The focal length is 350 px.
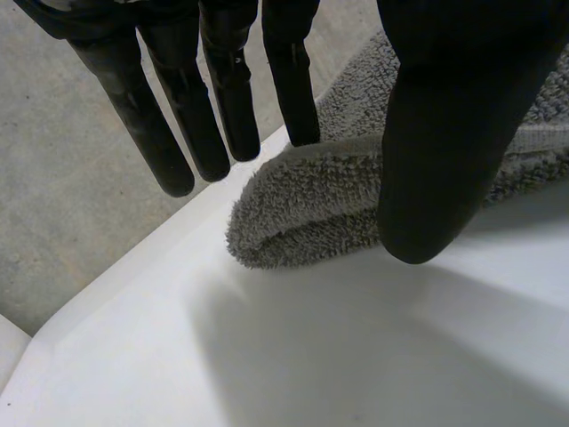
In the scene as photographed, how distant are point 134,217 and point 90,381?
0.971ft

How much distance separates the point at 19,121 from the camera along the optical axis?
1.360ft

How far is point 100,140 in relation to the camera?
1.485 ft

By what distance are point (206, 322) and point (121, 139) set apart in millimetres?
365

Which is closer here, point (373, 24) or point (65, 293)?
point (65, 293)

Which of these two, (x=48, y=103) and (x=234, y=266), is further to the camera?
(x=48, y=103)

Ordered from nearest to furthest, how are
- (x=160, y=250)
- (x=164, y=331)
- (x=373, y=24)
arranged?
(x=164, y=331) < (x=160, y=250) < (x=373, y=24)

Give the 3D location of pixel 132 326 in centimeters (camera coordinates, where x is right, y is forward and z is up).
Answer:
(-10.9, 24.7, -7.8)

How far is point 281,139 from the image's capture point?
0.473 m

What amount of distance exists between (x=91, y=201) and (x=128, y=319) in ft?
0.845

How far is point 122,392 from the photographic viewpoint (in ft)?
0.596

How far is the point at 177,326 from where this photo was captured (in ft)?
0.665

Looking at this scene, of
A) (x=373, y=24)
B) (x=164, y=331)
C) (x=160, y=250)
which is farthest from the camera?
(x=373, y=24)

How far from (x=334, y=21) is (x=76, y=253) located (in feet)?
1.721

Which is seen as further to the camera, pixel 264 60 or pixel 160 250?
pixel 264 60

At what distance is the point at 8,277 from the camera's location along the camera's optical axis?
0.430 meters

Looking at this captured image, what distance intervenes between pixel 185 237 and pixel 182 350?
0.189m

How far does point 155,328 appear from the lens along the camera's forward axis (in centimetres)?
22.0

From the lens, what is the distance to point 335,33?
1.875 ft

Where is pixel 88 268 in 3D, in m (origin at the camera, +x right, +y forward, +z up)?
(-0.264, 0.465, -0.070)

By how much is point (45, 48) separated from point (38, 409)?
1.305 ft

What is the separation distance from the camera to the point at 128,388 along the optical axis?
18.2 cm

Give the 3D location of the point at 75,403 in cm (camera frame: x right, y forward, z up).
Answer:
(-12.6, 20.7, -11.2)
